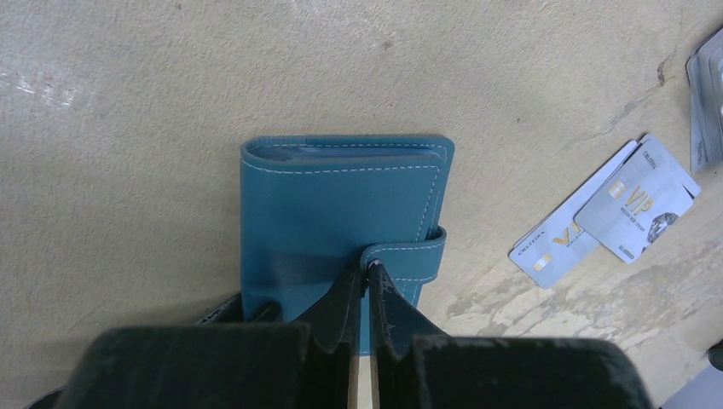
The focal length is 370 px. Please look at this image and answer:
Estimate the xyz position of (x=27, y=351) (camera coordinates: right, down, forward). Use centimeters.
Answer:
(-12.7, 5.3, 13.7)

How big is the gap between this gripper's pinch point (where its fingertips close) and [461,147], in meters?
0.066

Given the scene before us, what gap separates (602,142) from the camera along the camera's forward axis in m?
0.180

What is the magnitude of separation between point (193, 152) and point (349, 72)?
5.7 cm

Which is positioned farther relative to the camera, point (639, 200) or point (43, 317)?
point (639, 200)

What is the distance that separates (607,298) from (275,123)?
27.1 cm

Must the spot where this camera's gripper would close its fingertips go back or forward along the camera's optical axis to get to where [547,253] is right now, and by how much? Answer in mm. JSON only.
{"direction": "forward", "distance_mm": 63}

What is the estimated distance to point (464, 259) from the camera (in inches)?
7.55

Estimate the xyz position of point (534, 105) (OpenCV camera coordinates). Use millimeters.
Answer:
(69, -44, 154)

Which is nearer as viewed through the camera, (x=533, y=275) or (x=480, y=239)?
(x=480, y=239)

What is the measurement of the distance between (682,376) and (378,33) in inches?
21.86

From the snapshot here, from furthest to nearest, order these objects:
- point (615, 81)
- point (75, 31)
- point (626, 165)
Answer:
point (626, 165) → point (615, 81) → point (75, 31)

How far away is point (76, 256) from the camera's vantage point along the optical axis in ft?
0.406

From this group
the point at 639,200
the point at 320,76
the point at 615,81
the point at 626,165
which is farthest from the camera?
the point at 639,200

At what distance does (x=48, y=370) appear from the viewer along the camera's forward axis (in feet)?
0.472

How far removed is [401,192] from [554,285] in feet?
0.504

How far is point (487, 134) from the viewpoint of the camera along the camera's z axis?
0.154 m

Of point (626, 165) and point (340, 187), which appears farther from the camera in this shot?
point (626, 165)

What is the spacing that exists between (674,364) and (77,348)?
53.7 cm

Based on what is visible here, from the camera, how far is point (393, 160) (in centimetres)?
13.3

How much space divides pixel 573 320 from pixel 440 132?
0.208 metres

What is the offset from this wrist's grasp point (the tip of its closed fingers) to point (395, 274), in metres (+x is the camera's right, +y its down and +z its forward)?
(0.013, 0.001, 0.008)

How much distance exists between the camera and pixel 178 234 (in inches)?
5.19

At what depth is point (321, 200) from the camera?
0.428 ft

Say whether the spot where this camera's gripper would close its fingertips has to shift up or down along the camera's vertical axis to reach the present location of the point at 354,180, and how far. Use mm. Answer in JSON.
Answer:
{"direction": "up", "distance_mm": 37}

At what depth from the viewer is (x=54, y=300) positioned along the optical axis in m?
0.129

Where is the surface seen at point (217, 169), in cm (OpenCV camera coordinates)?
(-5.1, -1.3, 12.4)
